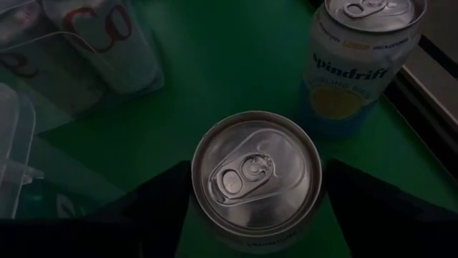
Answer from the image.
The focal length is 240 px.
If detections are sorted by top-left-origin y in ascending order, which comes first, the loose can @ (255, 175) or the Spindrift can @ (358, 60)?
the Spindrift can
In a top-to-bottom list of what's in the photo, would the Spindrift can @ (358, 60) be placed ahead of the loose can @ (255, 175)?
yes
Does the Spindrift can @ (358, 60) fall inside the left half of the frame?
no
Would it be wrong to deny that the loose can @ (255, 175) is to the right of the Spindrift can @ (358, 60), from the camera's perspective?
no
